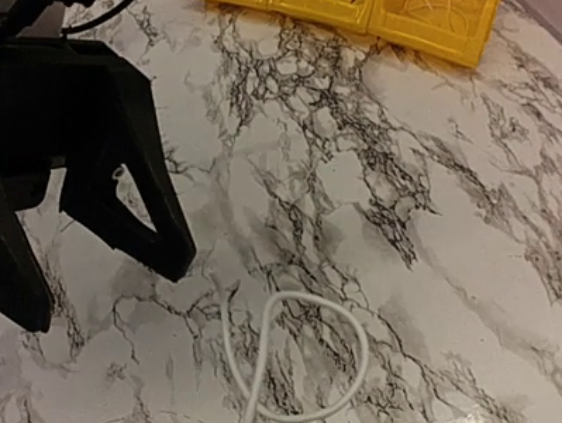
### Where along the depth axis is the spot at 314,361, counting from the camera? Reply in plain English.
Its depth is about 33.0cm.

### Estimate the distance that separates the spot at 161,174 and the spot at 486,310. Reply in plain English.
I get 27.9cm.

### Compute the depth of the spot at 237,144 in camera coordinates. Reply in plain English.
The depth is 44.5cm.

### Can you tell how far the spot at 486,310 is from the camera? Reply in plain English.
Around 34.0cm.

### From the spot at 281,253, how far is the spot at 237,144? Reply in plain English.
Best guess: 12.1cm.

